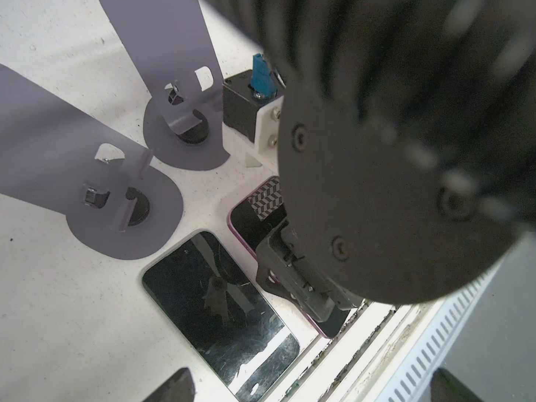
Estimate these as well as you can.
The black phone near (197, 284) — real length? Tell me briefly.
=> close to 5.8 inches
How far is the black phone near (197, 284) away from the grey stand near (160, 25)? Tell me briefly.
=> roughly 7.3 inches
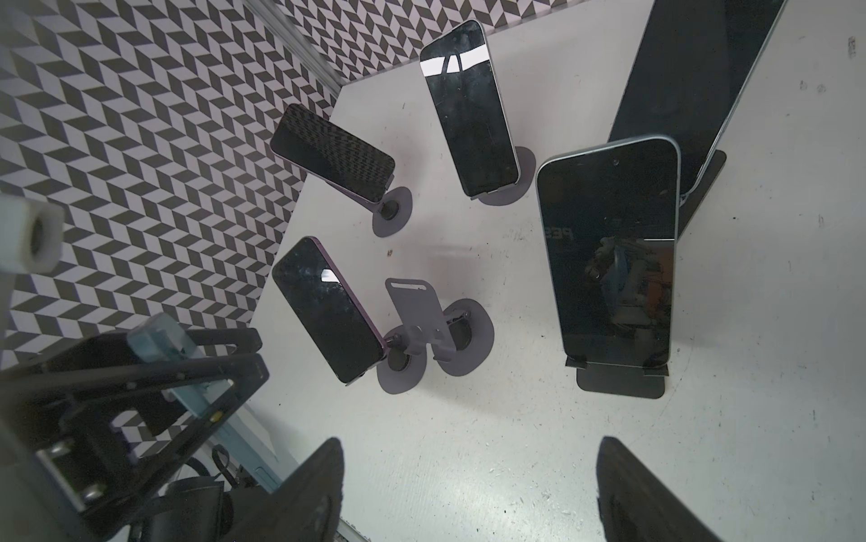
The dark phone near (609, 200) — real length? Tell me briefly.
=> close to 5.6 inches
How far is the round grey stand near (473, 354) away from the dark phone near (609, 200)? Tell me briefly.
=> roughly 8.6 inches
